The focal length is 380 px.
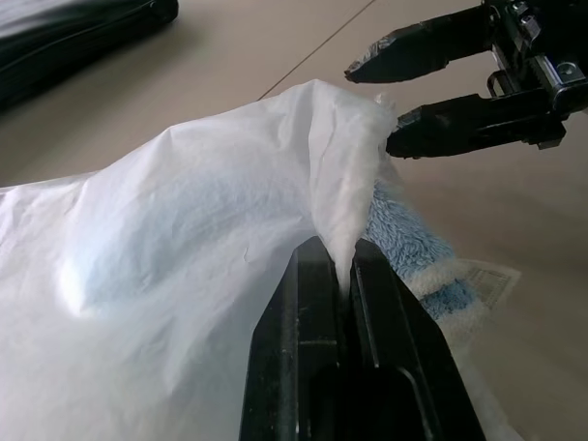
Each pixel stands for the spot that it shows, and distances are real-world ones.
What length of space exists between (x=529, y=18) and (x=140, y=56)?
304 mm

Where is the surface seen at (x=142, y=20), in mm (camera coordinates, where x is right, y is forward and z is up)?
(-134, 336, 177)

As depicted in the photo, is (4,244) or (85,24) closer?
(4,244)

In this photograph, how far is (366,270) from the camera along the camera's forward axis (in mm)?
73

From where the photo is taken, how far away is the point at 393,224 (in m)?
0.102

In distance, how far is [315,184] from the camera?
10.5 centimetres

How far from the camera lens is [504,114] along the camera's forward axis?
0.499 feet

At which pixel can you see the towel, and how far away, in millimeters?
(412, 244), 99 millimeters

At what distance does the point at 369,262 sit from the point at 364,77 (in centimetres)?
15.9

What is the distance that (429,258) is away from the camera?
0.097m

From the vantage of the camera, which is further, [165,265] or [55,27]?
[55,27]

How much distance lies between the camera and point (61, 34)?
28.3cm

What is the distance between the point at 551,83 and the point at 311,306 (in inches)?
5.44

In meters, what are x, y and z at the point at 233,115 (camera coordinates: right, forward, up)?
(-0.022, 0.140, 0.038)

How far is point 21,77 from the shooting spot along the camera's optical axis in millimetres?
276

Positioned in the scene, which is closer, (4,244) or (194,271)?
(194,271)

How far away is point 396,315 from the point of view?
0.214 ft

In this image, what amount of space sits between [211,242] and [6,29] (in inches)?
10.41
